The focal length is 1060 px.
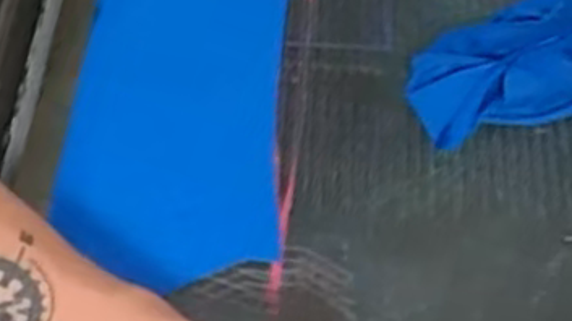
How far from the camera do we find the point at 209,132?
76.9 cm

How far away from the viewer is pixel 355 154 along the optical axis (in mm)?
735

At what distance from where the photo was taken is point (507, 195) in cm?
70.6

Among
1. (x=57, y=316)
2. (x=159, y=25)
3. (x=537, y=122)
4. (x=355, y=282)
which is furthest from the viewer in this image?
(x=159, y=25)

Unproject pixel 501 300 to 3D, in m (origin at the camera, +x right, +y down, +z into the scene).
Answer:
(0.136, 0.088, 0.661)

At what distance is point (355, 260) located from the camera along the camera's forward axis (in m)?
0.68

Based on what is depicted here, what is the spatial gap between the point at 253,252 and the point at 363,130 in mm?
121

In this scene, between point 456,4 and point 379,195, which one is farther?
point 456,4

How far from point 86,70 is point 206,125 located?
115 mm

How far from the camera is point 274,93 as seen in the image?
0.76 m

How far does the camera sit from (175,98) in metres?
0.79

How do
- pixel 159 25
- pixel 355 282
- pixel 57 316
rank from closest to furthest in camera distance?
pixel 57 316 < pixel 355 282 < pixel 159 25

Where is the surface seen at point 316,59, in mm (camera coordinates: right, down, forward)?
(23, -75, 785)

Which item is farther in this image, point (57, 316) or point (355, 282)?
point (355, 282)

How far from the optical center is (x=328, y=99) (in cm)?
76.7

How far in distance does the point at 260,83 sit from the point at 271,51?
0.03 metres

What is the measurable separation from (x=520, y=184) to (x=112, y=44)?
32.9 cm

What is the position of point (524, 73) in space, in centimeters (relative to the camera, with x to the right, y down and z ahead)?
(16.7, -6.1, 74.1)

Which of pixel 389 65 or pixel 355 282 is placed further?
pixel 389 65

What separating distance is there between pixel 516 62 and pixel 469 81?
0.04m

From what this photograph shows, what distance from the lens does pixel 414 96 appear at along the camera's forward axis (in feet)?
2.47

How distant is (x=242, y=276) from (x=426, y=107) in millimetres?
186

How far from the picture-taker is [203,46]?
0.80 meters
